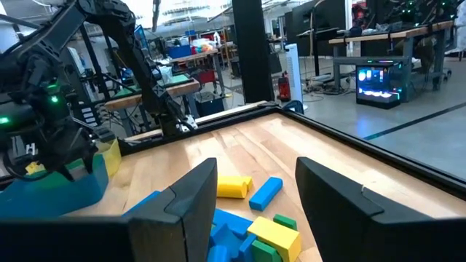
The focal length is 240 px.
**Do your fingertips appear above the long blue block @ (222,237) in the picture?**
yes

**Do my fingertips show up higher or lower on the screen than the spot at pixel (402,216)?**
higher

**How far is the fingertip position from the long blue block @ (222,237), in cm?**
23.7cm

